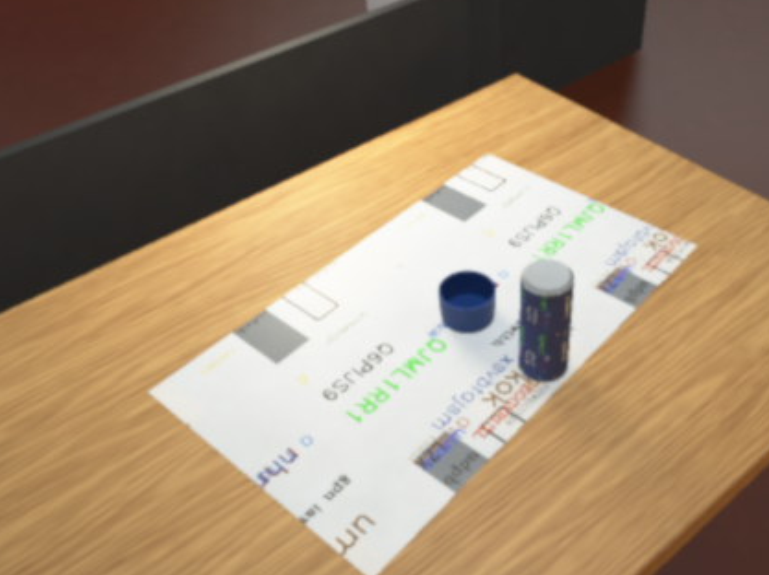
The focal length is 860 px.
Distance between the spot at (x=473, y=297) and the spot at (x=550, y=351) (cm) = 16
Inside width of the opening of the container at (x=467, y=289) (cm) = 6
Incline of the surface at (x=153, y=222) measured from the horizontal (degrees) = 90
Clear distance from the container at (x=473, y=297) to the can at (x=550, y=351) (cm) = 6
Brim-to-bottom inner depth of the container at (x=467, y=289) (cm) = 3
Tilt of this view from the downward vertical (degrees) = 48
